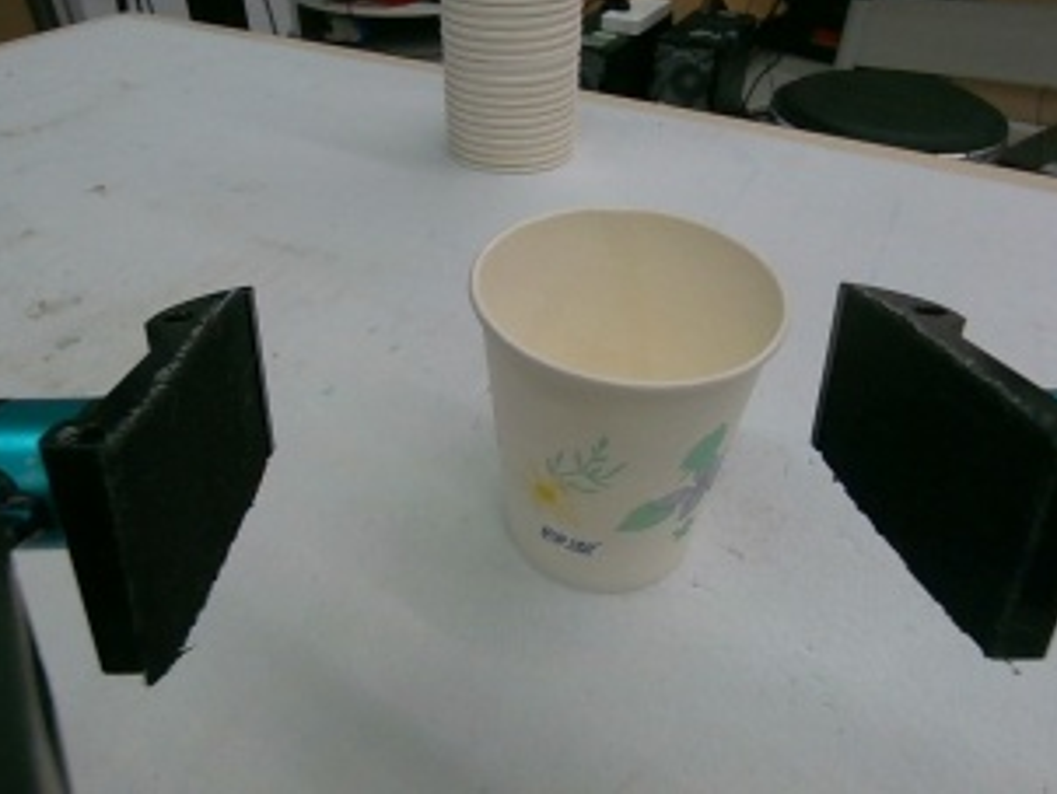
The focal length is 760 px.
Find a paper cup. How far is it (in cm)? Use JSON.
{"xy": [624, 414], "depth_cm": 15.3}
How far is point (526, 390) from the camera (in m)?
0.162
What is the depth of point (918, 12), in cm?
156.5
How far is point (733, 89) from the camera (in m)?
1.799
